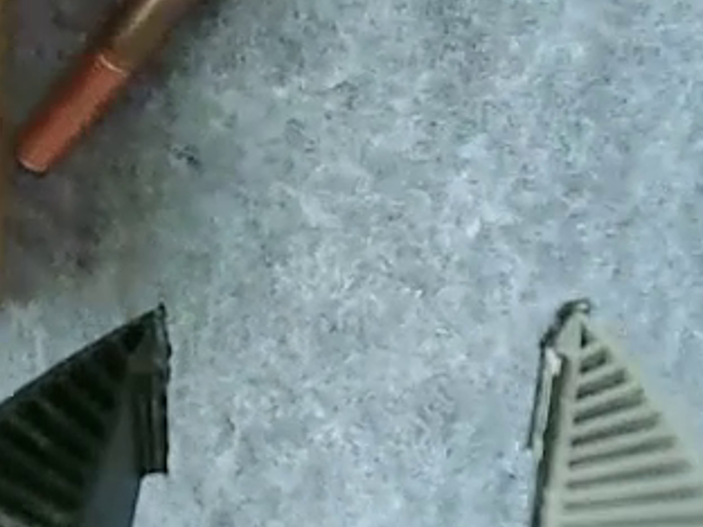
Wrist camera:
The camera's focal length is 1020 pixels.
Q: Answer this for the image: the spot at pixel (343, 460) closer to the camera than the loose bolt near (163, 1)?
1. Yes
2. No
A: 2.
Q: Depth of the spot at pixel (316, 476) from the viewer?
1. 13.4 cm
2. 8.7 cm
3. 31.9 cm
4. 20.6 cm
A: 4.
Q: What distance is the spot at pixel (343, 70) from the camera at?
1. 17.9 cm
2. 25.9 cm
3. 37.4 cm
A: 1.
